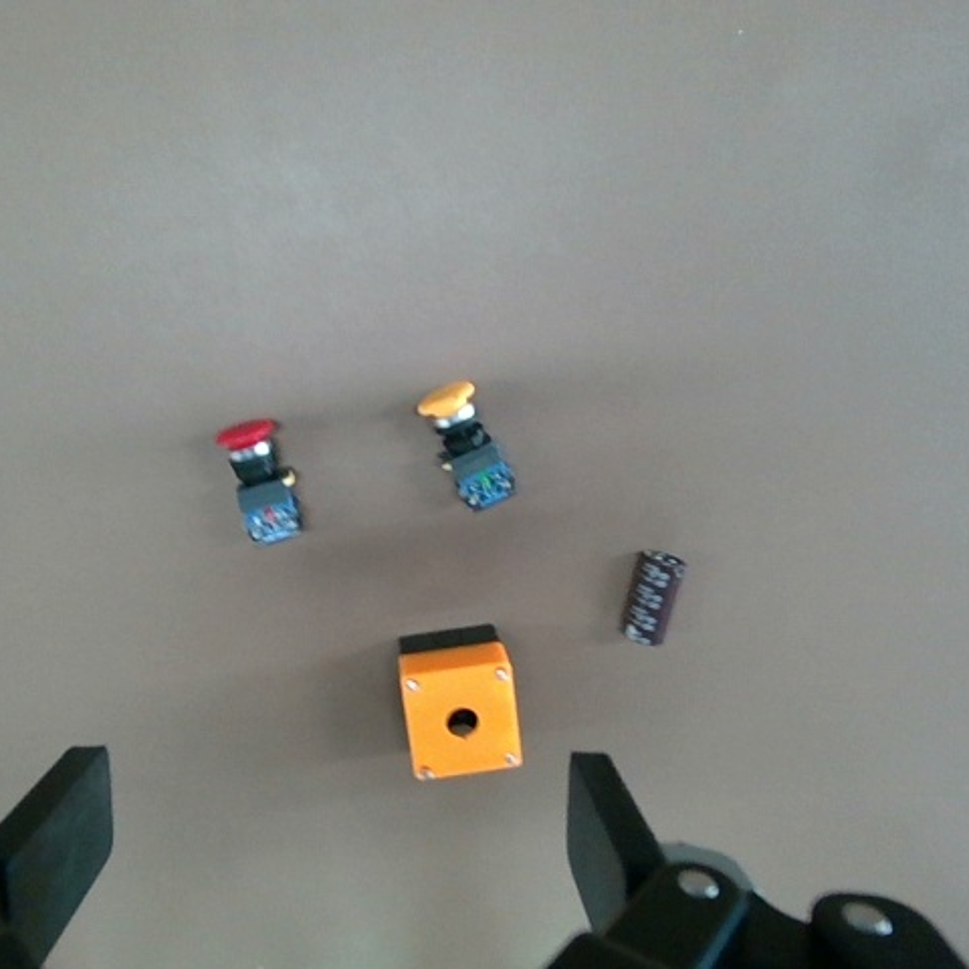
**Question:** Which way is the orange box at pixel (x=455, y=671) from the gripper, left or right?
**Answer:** right

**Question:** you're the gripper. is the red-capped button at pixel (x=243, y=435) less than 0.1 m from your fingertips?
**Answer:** no

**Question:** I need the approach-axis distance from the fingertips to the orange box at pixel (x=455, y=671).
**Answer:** roughly 0.33 m

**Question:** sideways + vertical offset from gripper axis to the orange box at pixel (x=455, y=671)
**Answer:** 0.05 m right; 0.10 m down

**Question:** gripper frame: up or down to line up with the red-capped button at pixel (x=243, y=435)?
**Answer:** up

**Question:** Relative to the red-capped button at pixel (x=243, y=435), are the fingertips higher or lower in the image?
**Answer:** lower

